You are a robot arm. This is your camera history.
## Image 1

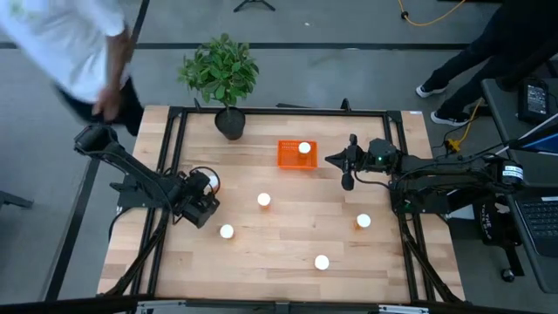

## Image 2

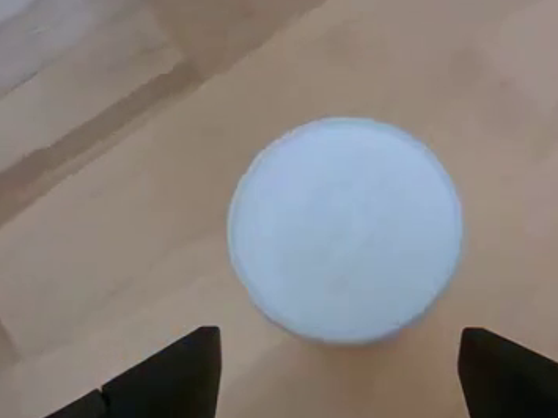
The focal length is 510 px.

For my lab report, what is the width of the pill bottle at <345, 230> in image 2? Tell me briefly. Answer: Close to 4.9 centimeters.
